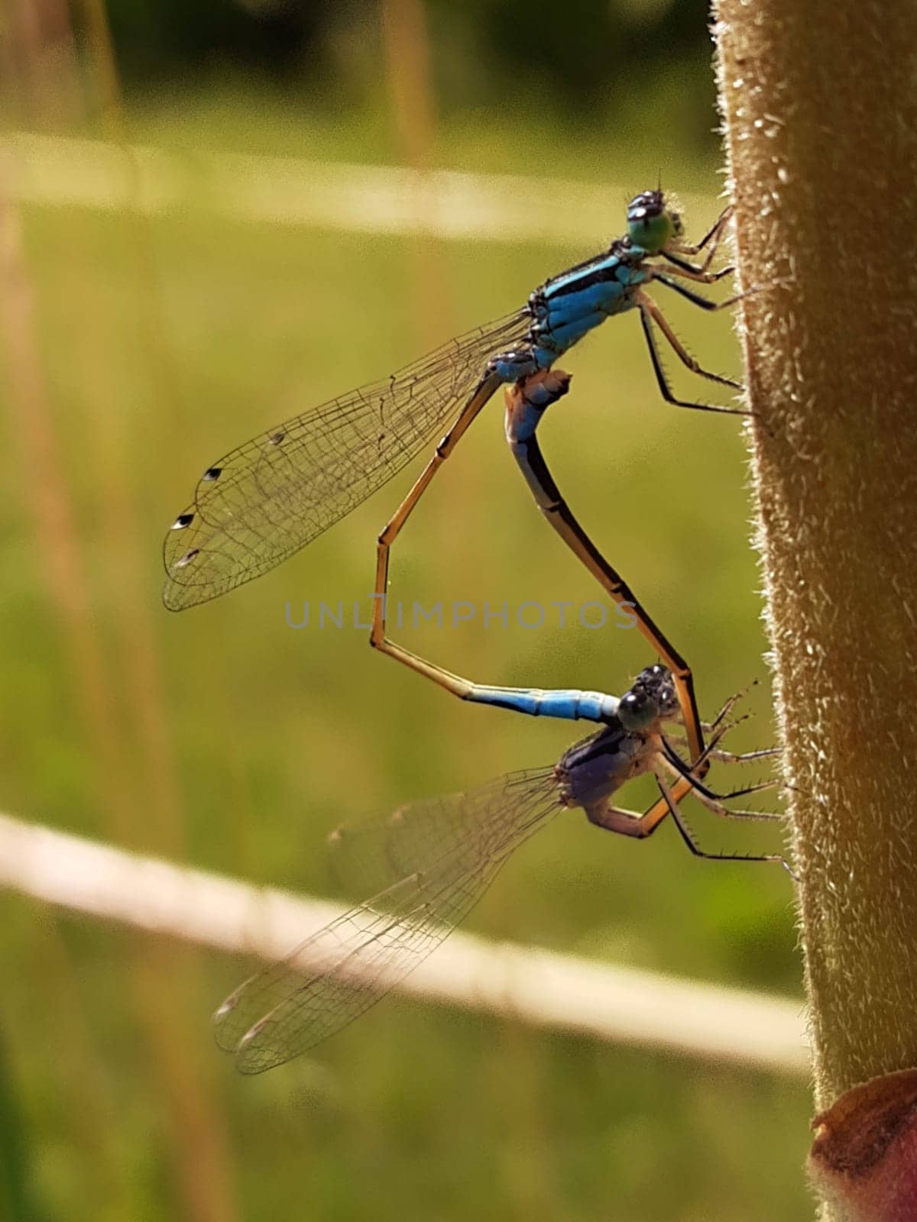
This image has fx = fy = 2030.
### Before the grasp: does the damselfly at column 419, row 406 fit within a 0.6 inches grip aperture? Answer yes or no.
no

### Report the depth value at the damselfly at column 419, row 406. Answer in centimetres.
Approximately 8.2 centimetres.

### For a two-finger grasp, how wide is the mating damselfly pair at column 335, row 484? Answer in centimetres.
I'd estimate 2.5 centimetres.

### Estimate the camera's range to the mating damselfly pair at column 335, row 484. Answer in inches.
Maybe 3.3 inches.

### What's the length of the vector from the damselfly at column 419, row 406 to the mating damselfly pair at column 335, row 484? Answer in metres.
Around 0.005 metres, point to point.

